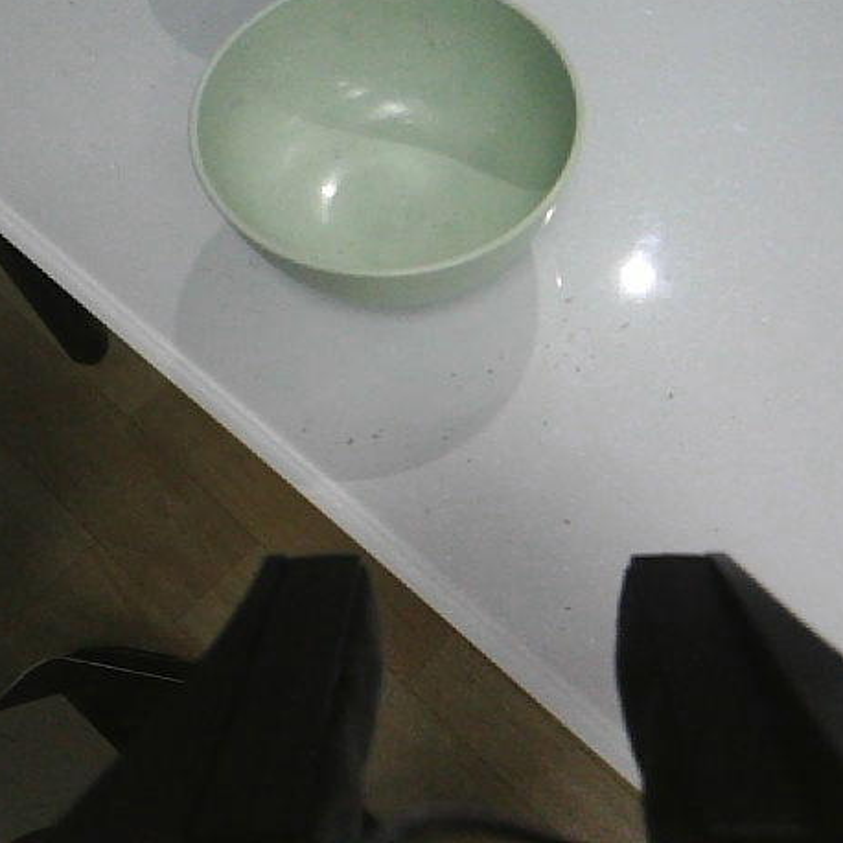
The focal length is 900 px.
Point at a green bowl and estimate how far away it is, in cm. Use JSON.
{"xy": [387, 129], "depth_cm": 36.8}
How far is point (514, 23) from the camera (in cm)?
32.7
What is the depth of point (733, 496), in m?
0.316
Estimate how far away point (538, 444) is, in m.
0.324
